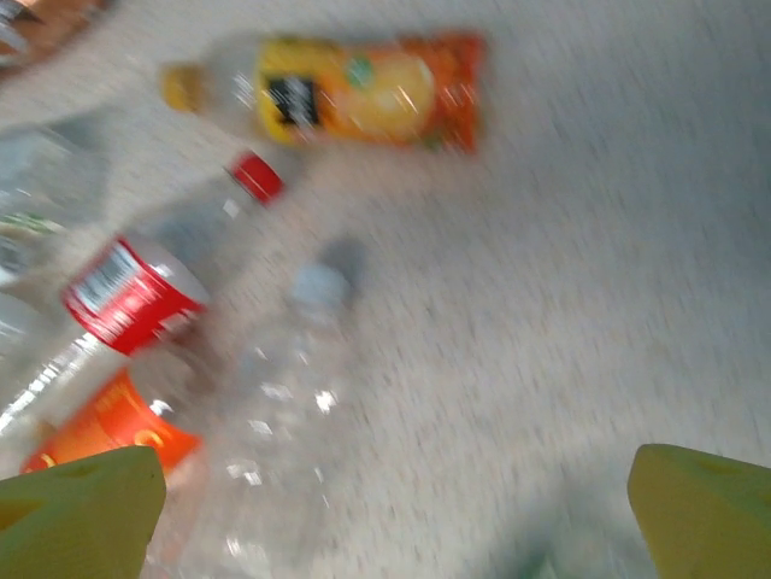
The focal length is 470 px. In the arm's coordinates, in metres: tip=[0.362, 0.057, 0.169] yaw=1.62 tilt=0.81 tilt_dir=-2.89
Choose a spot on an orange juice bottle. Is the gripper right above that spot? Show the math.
Orange juice bottle: pixel (349, 89)
Going straight down, the gripper lands at: (458, 459)
Error right in the picture: about -0.040 m
Error up in the picture: about 0.184 m
Picture right, in the arm's axes = (cos(yaw), sin(yaw)) = (cos(1.62), sin(1.62)) = (-0.049, 0.999)
Picture up, in the arm's axes = (-sin(yaw), cos(yaw)) = (-0.999, -0.049)
Move = error right * picture right + error up * picture up = -0.040 * (-0.049, 0.999) + 0.184 * (-0.999, -0.049) = (-0.182, -0.049) m
New position = tip + move = (0.362, 0.057) + (-0.182, -0.049) = (0.180, 0.008) m
Distance to move = sqrt((-0.182)^2 + (-0.049)^2) = 0.188 m
Lined up (within 0.02 m)? 0.188 >= 0.02, so no
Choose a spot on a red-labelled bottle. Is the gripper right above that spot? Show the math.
Red-labelled bottle: pixel (145, 282)
Going straight down, the gripper lands at: (458, 459)
Error right in the picture: about -0.148 m
Error up in the picture: about 0.086 m
Picture right, in the arm's axes = (cos(yaw), sin(yaw)) = (cos(1.62), sin(1.62)) = (-0.049, 0.999)
Picture up, in the arm's axes = (-sin(yaw), cos(yaw)) = (-0.999, -0.049)
Move = error right * picture right + error up * picture up = -0.148 * (-0.049, 0.999) + 0.086 * (-0.999, -0.049) = (-0.079, -0.152) m
New position = tip + move = (0.362, 0.057) + (-0.079, -0.152) = (0.283, -0.095) m
Distance to move = sqrt((-0.079)^2 + (-0.152)^2) = 0.171 m
Lined up (within 0.02 m)? 0.171 >= 0.02, so no
